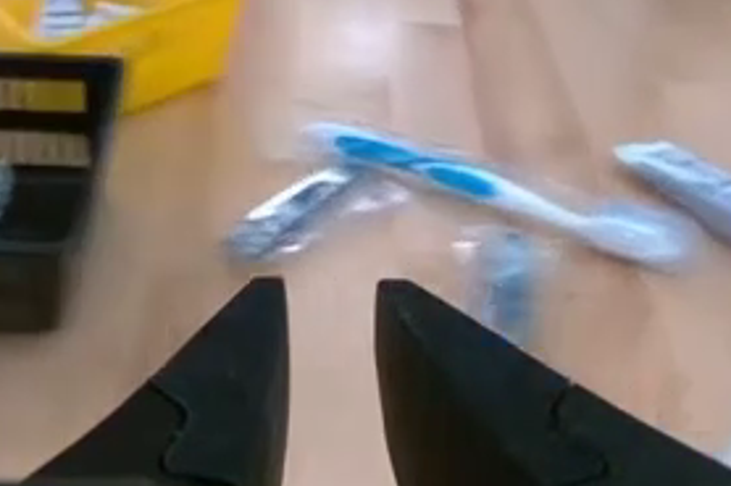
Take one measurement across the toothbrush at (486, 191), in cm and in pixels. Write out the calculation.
Physical span ≈ 15.6 cm
Edges: (318, 145), (691, 248)
Span in pixels = √((691 - 318)² + (248 - 145)²) = 387 px
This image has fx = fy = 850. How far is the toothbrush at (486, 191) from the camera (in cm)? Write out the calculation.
Distance from the camera = focal length × physical span / span in pixels = 850 × 15.6 / 387 = 34.3 cm
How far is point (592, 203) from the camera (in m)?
0.358
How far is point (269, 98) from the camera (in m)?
0.413
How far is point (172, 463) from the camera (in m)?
0.062
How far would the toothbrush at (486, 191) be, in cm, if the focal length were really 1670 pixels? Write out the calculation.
Distance from the camera = focal length × physical span / span in pixels = 1670 × 15.6 / 387 = 67.3 cm
